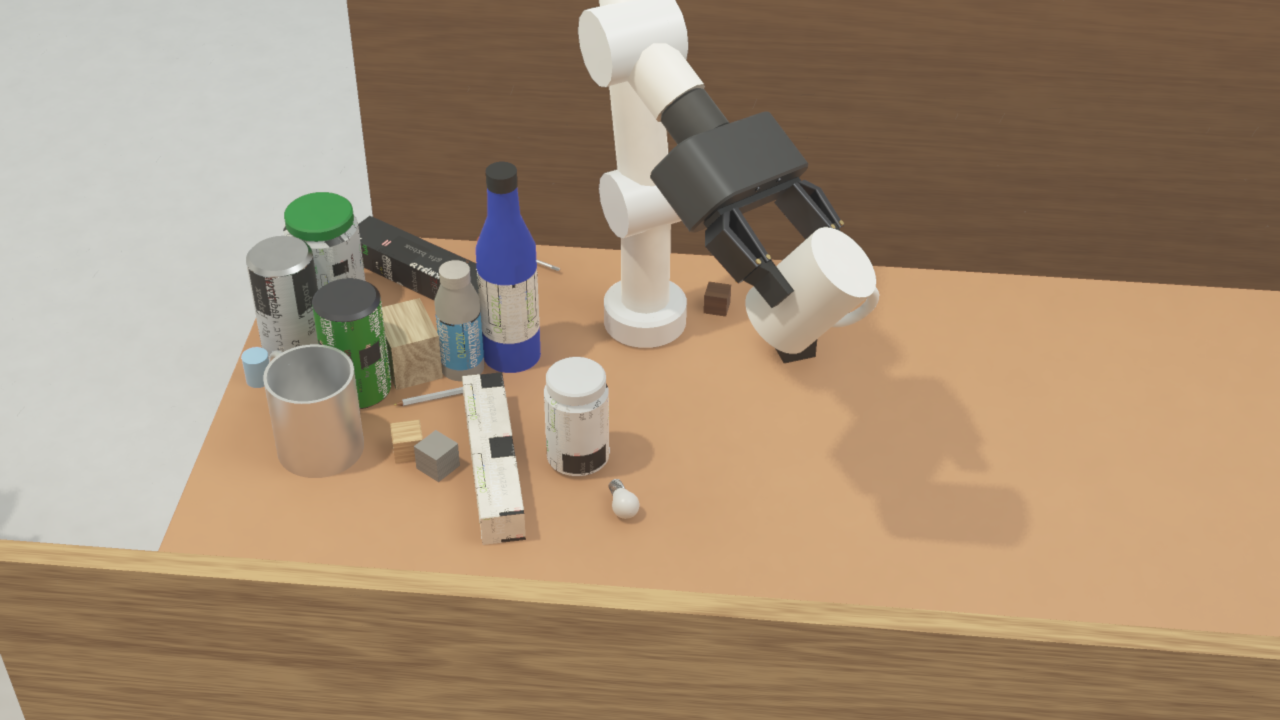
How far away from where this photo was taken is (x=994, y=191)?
224.6 cm

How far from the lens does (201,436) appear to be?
2962mm

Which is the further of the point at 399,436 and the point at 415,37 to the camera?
the point at 415,37

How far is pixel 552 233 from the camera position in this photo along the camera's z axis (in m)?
2.36

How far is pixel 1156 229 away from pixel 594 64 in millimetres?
1080

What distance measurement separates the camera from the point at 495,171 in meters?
1.62

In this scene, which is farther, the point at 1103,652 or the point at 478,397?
the point at 478,397

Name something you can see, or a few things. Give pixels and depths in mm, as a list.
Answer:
- can (356, 333): 1645 mm
- box (493, 459): 1607 mm

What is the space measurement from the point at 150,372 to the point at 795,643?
216.0 centimetres

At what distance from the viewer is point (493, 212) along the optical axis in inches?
64.68

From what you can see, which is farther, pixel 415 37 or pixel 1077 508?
pixel 415 37

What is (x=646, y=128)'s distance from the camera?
164.3cm

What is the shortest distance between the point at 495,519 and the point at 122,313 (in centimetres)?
187.6

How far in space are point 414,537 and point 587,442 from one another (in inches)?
7.22

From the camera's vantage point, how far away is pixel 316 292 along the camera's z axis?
1663mm

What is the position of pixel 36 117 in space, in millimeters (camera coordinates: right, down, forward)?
(-1315, -528, 3719)

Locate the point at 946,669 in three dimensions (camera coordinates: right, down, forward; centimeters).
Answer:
(21.2, 21.4, 118.0)

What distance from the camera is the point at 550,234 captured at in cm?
236.4
